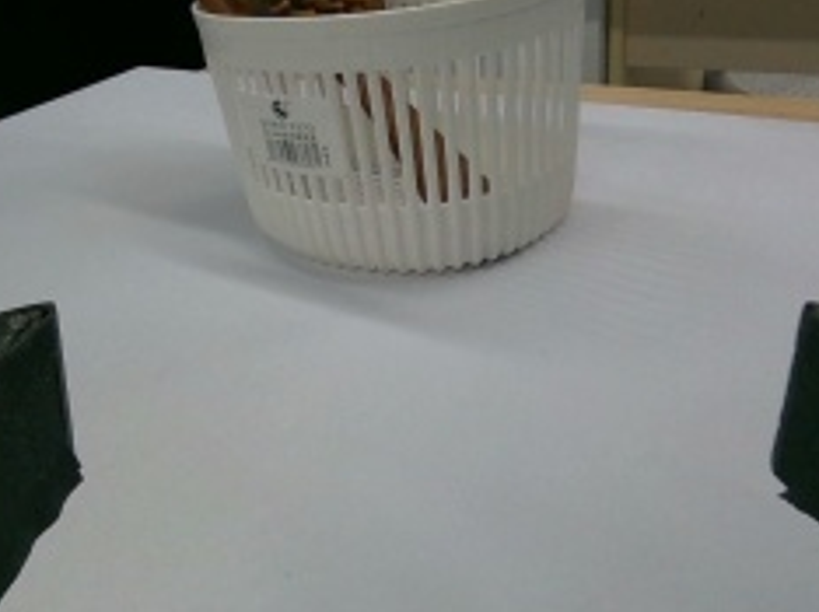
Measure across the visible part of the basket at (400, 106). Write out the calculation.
True size ≈ 14.4 cm
Edge pixels: (243, 177), (582, 27)
Size in the image = √((582 - 243)² + (177 - 27)²) = 371 px
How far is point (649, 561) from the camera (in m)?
0.172
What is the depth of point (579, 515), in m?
0.186
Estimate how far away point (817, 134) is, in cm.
36.1
